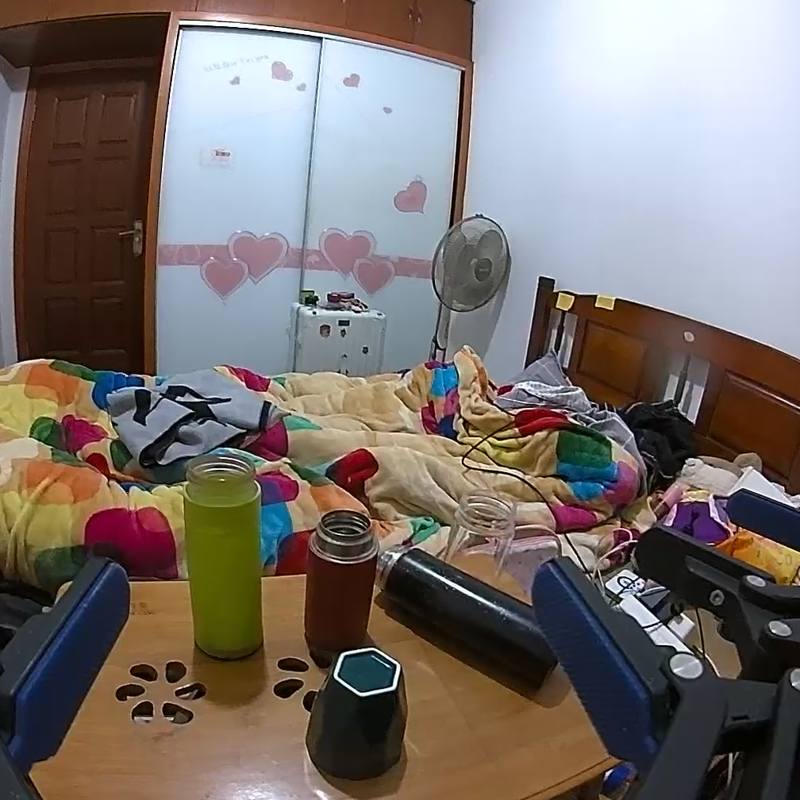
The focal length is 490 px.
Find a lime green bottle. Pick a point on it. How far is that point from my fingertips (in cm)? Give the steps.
Where the fingertips would meet: pixel (331, 550), depth ≈ 13.1 cm
Lime green bottle: pixel (223, 492), depth ≈ 34.7 cm
Ahead = object depth − fingertip depth = 34.7 − 13.1 = 21.6 cm
Right of the fingertips ≈ -7.9 cm
Down from the fingertips ≈ 1.6 cm
Straight-line distance = √(ahead² + right² + down²) = √(21.6² + (-7.9)² + 1.6²) = 23.1 cm
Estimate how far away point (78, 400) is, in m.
1.081
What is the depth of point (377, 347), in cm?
204.9
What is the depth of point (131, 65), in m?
2.110
